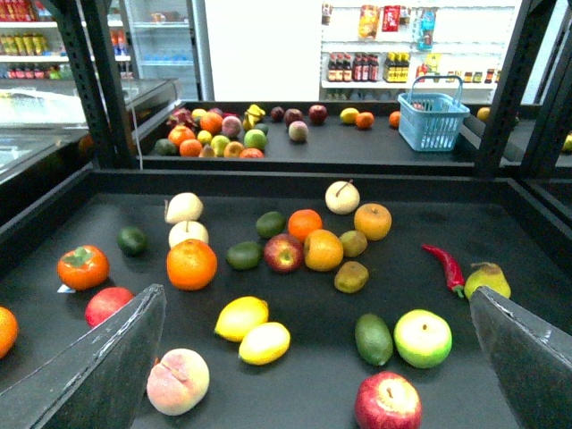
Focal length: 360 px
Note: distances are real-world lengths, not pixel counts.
The direct distance between the point at (231, 164) and the point at (390, 397) works out to 83 centimetres.
From the look of it, the point at (390, 397) is 44 centimetres from the camera.
From the viewpoint of this photo, the point at (93, 49) is 89 centimetres away.
In this photo, of the point at (142, 214) and the point at (399, 294), the one closer to the camera is the point at (399, 294).
The point at (200, 190) is at a depth of 103 centimetres.
